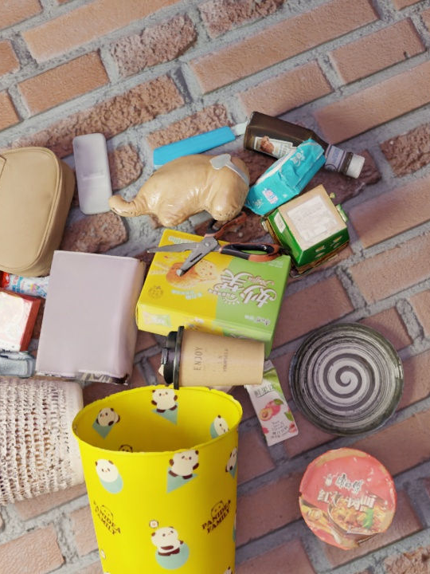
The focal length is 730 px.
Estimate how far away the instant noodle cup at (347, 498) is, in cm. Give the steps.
Edges: (347, 447), (347, 549)
True span: about 15.1 cm
Span in the image = 549 - 447 = 102 px
Depth = focal length * true span / span in the image = 730 * 15.1 / 102 = 108.1 cm
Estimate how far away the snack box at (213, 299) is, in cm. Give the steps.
Edges: (145, 277), (280, 308)
True span: about 21.2 cm
Span in the image = sqrt((280 - 145)^2 + (308 - 277)^2) = 139 px
Depth = focal length * true span / span in the image = 730 * 21.2 / 139 = 111.3 cm
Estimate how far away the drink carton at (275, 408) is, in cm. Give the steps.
Edges: (266, 361), (295, 436)
True span: about 12.3 cm
Span in the image = sqrt((295 - 266)^2 + (436 - 361)^2) = 80 px
Depth = focal length * true span / span in the image = 730 * 12.3 / 80 = 112.2 cm
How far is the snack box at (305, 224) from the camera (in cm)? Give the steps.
Edges: (280, 245), (340, 207)
True span: about 11.2 cm
Span in the image = sqrt((340 - 280)^2 + (245 - 207)^2) = 71 px
Depth = focal length * true span / span in the image = 730 * 11.2 / 71 = 115.2 cm
